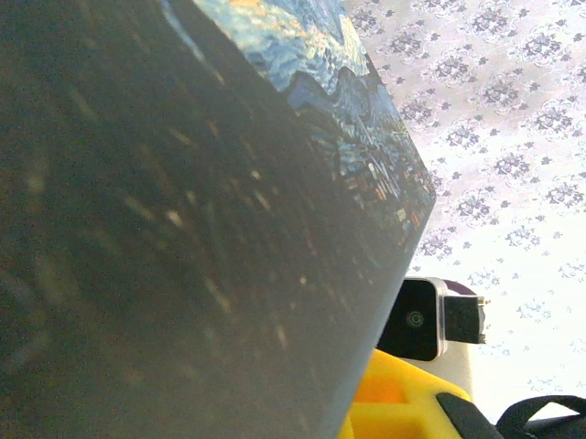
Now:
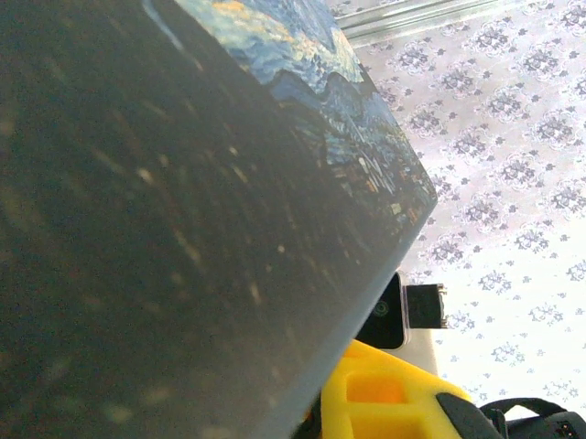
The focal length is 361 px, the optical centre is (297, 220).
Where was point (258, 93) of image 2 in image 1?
moved
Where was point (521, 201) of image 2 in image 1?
[514, 197]
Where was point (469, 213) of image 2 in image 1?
[459, 208]
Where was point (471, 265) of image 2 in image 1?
[460, 262]
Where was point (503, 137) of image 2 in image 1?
[497, 129]
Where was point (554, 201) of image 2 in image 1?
[548, 197]
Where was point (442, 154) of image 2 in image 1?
[434, 146]
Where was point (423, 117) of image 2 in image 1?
[414, 108]
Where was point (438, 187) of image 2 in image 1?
hidden
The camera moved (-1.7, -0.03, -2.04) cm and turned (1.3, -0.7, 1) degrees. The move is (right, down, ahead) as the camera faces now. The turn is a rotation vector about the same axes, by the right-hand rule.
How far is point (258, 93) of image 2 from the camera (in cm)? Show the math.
Same point in image 1: it moved, so can't triangulate
Estimated depth ≈ 6.5 cm
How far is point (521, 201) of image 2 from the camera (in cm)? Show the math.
Same point in image 1: (514, 197)
Lens distortion: small
Corrected for the turn = (514, 197) rotated by (-1.3, 0.7, -1) degrees = (519, 201)
Shift in x = 519 - 521 = -2 px, too small to triangulate
Estimated depth ≈ 58.5 cm
